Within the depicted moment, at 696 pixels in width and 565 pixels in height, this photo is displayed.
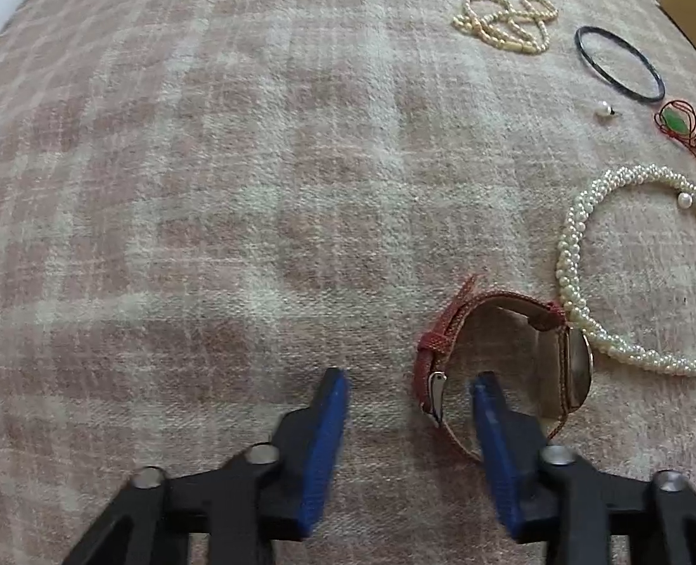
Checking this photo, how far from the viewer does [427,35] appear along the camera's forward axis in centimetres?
17.0

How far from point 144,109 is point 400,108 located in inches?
4.68

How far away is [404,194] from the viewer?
0.14 metres

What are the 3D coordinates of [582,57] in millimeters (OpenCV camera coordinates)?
(133, -135, 172)

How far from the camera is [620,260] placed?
13.7 centimetres

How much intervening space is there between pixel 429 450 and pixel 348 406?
0.03m

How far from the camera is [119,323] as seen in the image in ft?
0.42

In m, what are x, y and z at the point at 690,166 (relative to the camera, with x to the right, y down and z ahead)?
(0.196, -0.070, 0.155)

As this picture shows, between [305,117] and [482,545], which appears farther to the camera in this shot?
[305,117]

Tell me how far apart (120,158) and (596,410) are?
22.2cm

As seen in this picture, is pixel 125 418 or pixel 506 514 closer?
pixel 506 514

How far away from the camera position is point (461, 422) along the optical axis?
0.12 m

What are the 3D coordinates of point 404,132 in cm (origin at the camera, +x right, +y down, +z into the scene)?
(2.2, -6.1, 15.1)

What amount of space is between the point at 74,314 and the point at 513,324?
16.9cm

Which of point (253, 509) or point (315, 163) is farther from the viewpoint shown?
point (315, 163)

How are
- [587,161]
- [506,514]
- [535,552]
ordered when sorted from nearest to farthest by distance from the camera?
[506,514], [535,552], [587,161]

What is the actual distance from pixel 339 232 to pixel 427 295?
1.49 inches

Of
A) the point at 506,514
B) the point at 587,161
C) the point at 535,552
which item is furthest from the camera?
the point at 587,161

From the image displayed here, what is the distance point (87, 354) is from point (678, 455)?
24.9cm

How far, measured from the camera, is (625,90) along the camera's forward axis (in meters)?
0.17

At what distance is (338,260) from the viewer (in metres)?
0.14

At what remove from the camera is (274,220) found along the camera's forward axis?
0.14 metres

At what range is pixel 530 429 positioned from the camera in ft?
0.26
